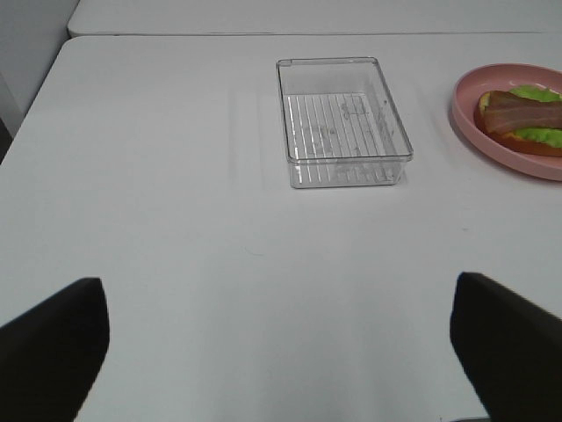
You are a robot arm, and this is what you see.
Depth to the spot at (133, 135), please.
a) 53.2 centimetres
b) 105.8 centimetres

a)

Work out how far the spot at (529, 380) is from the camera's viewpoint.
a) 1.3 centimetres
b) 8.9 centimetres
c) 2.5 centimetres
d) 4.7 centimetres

b)

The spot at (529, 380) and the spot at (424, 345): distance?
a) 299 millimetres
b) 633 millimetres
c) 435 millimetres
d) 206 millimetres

a)

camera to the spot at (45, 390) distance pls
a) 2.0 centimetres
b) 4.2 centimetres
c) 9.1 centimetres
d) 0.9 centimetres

c)

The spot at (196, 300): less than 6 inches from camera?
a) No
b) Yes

a)

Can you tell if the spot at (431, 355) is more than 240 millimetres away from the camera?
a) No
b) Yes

b)

